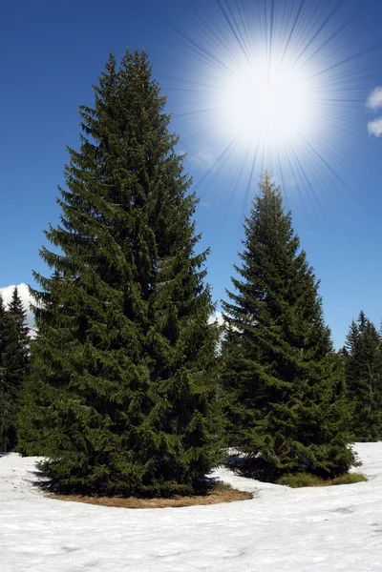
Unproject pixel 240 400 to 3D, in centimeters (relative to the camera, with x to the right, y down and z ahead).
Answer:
(226, 530, 1723)

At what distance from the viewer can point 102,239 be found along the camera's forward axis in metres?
11.0

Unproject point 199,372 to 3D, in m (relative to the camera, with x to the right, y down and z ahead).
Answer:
(0.24, 2.54, 11.02)

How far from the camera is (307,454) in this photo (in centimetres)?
1371

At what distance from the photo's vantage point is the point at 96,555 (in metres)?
4.70

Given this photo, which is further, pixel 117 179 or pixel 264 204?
pixel 264 204

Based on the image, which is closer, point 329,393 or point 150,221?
point 150,221

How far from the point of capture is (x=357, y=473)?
15.0 metres

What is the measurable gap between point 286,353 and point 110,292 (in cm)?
787

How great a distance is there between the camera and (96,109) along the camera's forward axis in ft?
44.5

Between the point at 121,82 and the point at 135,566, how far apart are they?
14732 mm

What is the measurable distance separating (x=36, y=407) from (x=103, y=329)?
3316 millimetres

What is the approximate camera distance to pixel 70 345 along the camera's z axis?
1089cm

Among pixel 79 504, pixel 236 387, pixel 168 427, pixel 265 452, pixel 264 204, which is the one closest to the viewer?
pixel 79 504

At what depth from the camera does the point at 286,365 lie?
15289mm

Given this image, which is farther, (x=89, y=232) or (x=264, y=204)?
(x=264, y=204)

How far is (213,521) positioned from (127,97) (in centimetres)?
1309

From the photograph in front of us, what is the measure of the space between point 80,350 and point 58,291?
2.02 meters

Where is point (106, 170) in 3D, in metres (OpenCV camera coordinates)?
(-2.92, -4.01, 12.95)

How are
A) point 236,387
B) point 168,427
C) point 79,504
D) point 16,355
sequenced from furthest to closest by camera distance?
point 16,355 → point 236,387 → point 168,427 → point 79,504

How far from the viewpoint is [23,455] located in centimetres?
2259

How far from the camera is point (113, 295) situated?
1066cm

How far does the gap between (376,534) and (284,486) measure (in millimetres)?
8303
